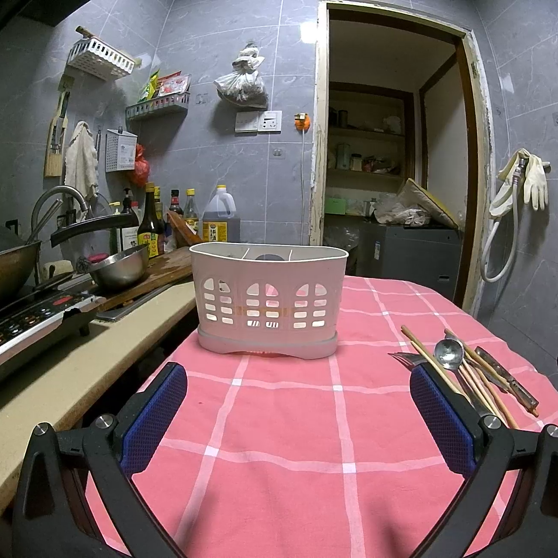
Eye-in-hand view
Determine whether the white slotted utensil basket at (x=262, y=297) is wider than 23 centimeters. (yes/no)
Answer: No.
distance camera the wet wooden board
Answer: 59.2 centimeters.
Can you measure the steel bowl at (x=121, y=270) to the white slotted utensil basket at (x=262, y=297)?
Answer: 35.9 centimeters.
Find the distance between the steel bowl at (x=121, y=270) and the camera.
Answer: 45.2 centimeters.
